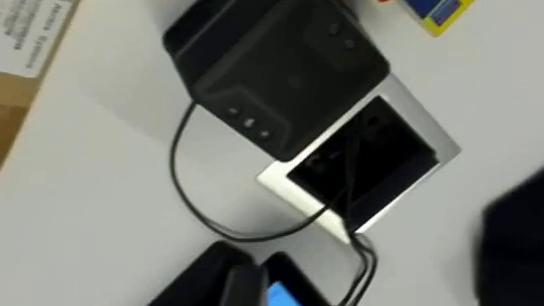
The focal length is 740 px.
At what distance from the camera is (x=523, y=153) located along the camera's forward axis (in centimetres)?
81.1

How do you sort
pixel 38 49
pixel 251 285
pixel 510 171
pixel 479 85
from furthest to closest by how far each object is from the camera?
pixel 510 171 > pixel 479 85 > pixel 38 49 > pixel 251 285

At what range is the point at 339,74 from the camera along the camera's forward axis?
0.565 meters

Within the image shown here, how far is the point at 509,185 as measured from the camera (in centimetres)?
84.0

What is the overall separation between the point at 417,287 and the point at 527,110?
0.900 feet

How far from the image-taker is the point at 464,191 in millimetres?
821

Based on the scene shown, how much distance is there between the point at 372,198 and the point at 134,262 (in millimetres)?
251

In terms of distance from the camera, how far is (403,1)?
0.574 meters

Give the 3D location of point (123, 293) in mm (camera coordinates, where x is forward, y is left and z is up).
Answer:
(753, 150, -144)

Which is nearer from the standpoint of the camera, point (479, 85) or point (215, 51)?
point (215, 51)

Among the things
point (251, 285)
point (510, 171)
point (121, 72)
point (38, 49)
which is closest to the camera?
point (251, 285)

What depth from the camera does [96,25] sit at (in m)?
0.565

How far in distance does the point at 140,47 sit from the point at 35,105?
0.304ft

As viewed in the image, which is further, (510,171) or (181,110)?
(510,171)

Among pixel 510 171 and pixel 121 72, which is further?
pixel 510 171

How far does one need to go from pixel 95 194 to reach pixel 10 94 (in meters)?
0.169

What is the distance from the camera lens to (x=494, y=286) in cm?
88.8

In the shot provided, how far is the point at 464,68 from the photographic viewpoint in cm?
70.4

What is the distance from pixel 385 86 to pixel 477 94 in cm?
10.7

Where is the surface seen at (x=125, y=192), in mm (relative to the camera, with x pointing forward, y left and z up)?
(671, 130, -36)

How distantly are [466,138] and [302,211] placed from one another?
189 mm

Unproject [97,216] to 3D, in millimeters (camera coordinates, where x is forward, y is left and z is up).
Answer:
(678, 157, -58)

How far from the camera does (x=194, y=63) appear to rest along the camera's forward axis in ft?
1.788
